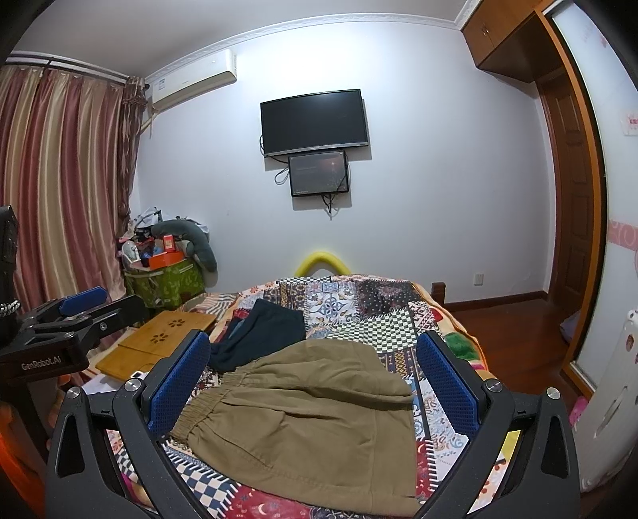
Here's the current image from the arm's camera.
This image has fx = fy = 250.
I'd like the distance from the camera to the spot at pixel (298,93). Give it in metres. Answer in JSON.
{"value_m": 1.490}
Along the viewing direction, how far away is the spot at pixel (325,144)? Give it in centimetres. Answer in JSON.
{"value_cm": 150.2}
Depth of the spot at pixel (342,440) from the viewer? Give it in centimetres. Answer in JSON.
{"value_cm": 28.9}
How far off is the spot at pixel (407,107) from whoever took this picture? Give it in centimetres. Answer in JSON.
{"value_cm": 140.4}
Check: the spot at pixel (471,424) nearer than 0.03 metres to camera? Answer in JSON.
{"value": false}
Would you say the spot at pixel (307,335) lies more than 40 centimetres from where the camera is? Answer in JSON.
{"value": true}
